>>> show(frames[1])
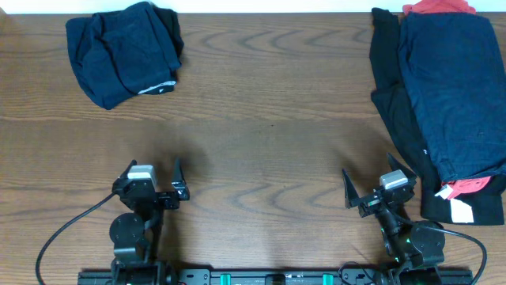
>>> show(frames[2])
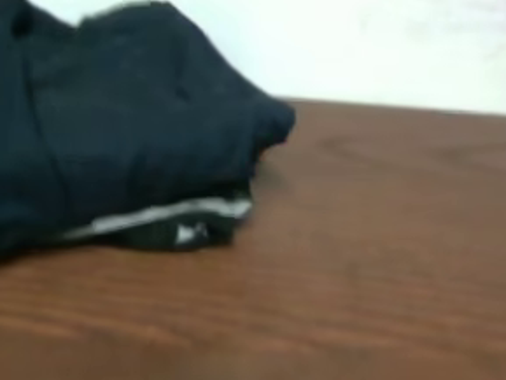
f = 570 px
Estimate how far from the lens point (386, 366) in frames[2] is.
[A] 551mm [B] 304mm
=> B
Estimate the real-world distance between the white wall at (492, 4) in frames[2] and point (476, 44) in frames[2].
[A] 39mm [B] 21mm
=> A
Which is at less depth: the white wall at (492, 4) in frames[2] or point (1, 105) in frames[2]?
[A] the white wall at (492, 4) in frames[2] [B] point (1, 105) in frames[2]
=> B
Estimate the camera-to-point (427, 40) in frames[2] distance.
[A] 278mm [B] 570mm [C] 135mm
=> B
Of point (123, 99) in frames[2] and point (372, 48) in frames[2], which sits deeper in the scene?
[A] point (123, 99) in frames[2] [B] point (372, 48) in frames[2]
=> B
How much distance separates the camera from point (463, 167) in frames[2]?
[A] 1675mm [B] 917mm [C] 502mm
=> C
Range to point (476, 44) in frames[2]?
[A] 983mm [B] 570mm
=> B
